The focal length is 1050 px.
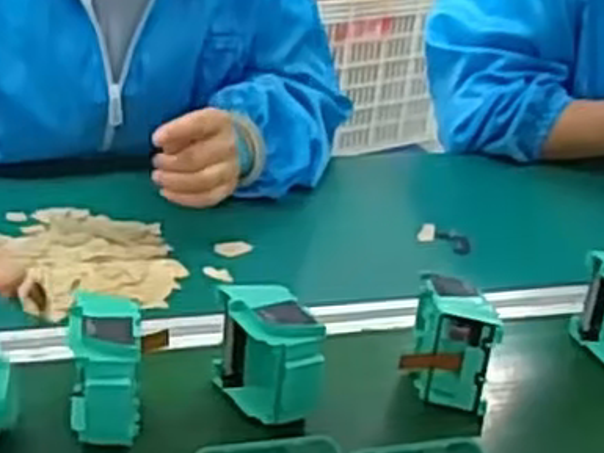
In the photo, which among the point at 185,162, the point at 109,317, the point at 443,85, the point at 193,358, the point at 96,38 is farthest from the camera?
the point at 443,85

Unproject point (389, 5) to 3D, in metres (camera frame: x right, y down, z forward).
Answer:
(0.215, -0.537, 2.593)

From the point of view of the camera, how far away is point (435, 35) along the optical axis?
46.17 inches

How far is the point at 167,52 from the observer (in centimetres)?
97.9

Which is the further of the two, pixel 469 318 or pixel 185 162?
pixel 185 162

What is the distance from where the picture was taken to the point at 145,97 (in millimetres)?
979

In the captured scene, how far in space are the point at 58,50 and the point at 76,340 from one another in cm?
39.6

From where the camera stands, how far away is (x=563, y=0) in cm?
109.5

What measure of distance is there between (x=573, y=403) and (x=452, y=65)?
48.3 centimetres

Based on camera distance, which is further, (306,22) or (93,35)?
(306,22)

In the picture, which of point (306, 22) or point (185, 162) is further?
point (306, 22)

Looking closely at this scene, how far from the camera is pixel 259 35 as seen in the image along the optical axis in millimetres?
1028

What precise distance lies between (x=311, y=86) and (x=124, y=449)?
0.51m

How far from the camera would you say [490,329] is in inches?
26.42

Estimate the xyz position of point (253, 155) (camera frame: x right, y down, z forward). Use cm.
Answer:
(-4.2, -6.1, 92.0)

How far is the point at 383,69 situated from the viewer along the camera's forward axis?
105.81 inches

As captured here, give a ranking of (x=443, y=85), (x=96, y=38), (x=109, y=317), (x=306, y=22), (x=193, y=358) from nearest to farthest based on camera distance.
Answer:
(x=109, y=317), (x=193, y=358), (x=96, y=38), (x=306, y=22), (x=443, y=85)

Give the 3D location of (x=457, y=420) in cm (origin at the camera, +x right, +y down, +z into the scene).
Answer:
(10.4, 13.0, 69.2)

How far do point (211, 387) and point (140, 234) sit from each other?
220mm

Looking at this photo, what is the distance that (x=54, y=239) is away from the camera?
2.797 feet

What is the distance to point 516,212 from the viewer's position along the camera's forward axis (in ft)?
3.69

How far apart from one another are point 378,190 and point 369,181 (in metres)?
0.01

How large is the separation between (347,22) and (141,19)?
166.2 centimetres
